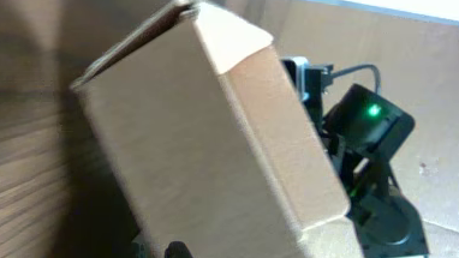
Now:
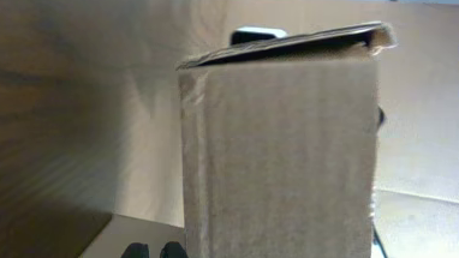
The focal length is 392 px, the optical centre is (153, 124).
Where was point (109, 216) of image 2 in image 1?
hidden
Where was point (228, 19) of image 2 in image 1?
[286, 26]
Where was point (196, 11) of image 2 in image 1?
[263, 11]
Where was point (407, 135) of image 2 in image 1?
out of view
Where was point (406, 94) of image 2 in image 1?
out of view
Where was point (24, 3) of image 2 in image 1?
out of view
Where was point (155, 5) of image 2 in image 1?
out of view
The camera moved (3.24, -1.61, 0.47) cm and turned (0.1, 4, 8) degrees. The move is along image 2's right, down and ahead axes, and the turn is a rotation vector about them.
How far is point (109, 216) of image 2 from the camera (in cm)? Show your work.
In image 1: hidden, so can't triangulate
Estimated depth ~ 31.0 cm
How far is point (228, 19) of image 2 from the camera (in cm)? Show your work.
In image 1: (286, 26)
Lens distortion: small
Corrected for the turn = (286, 26) rotated by (-0.1, -4, -8) degrees = (242, 13)
Disparity in x = 242 - 228 = 14 px
Pixels from centre = 242 - 153 = 89 px
Depth = (focal length * move right - pixels from centre * move ahead) / disparity = (392 * 3.24 - 89 * 0.47) / 14 = (1270.08 - 41.83) / 14 = 1228.25 / 14 = 87.7 cm
